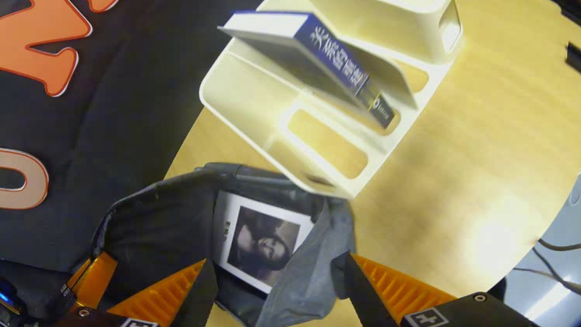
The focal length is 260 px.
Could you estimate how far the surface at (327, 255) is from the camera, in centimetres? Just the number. 30.2
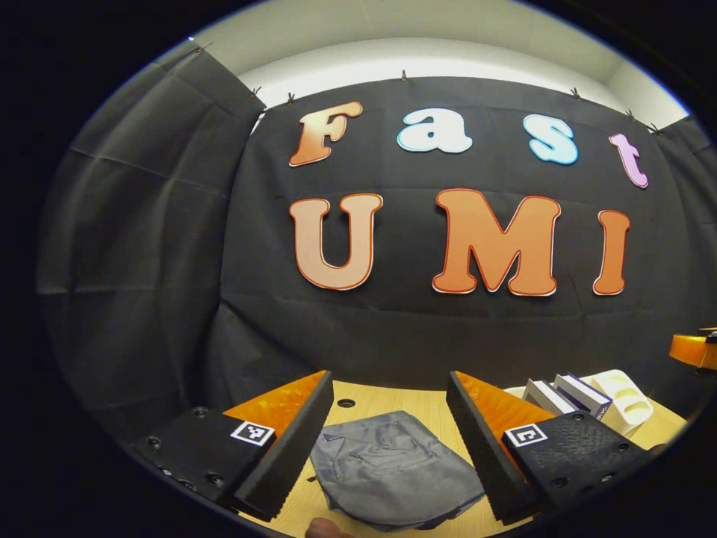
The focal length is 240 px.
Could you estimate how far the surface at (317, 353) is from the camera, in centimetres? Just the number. 78.1
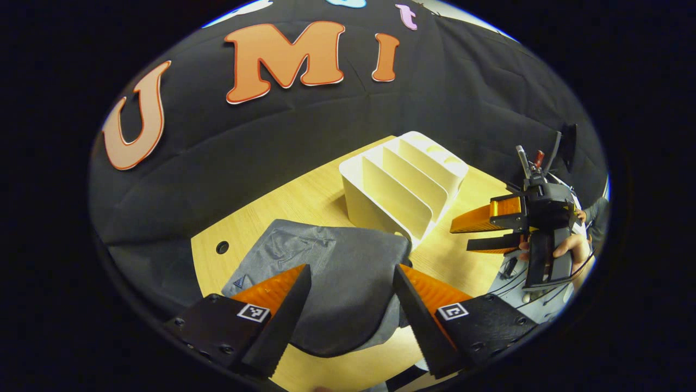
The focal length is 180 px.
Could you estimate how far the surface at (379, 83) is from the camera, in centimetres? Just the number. 57.8
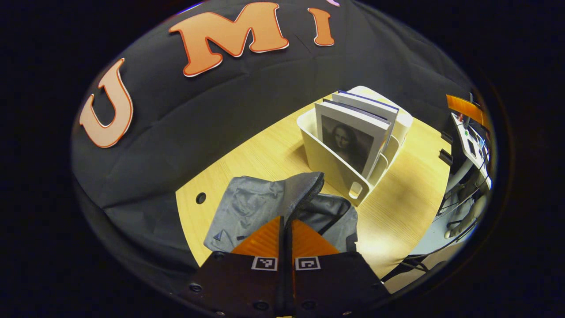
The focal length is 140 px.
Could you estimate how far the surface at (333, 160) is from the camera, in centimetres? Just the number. 30.9
